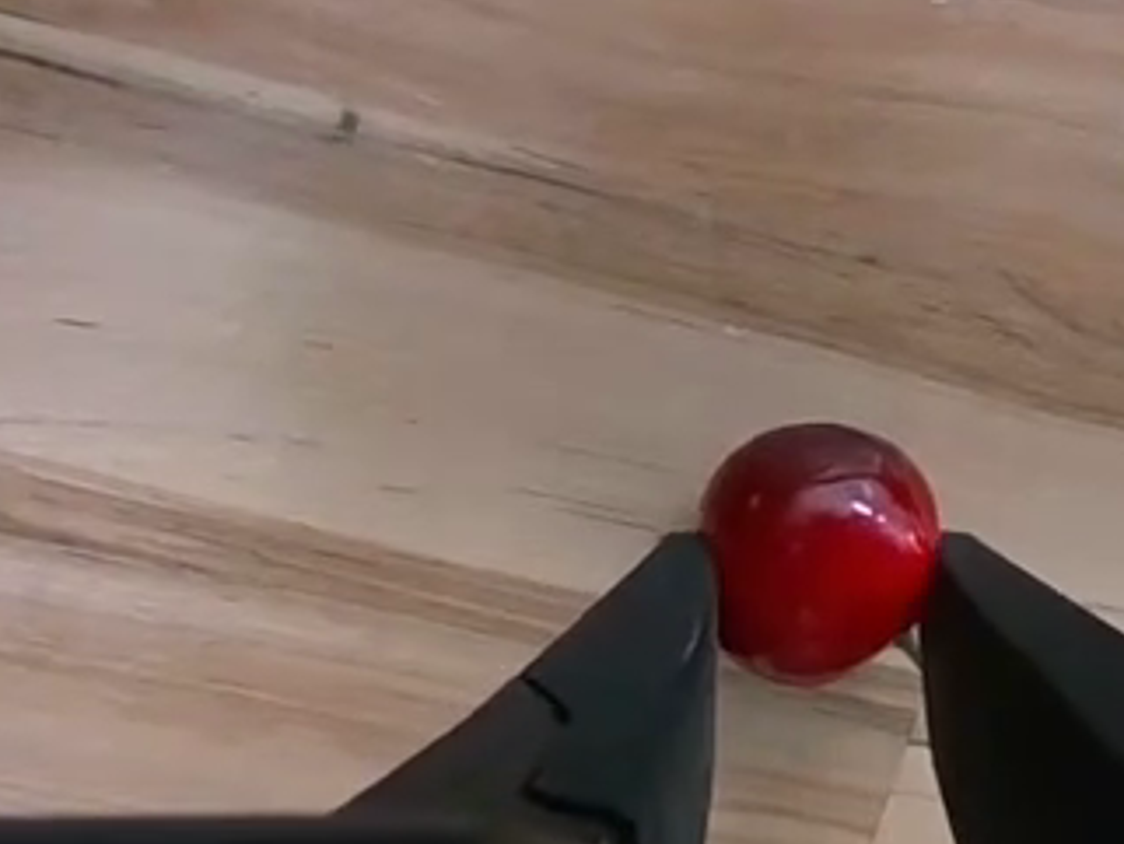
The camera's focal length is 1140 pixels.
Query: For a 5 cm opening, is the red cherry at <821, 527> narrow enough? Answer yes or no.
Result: Yes
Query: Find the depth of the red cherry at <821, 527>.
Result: 0.095 m
